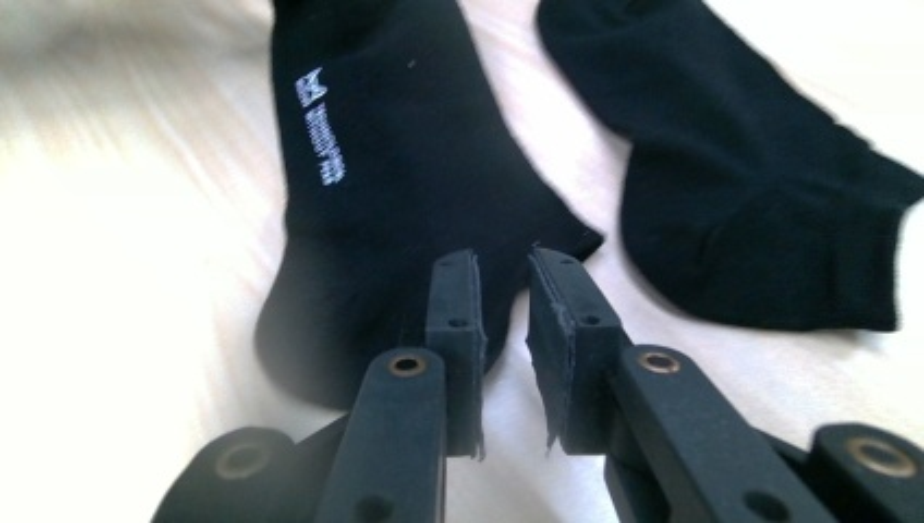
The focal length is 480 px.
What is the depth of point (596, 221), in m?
0.15
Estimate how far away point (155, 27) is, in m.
0.23
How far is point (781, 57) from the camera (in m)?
0.19
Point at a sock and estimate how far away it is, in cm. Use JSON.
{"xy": [766, 201], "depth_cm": 14.8}
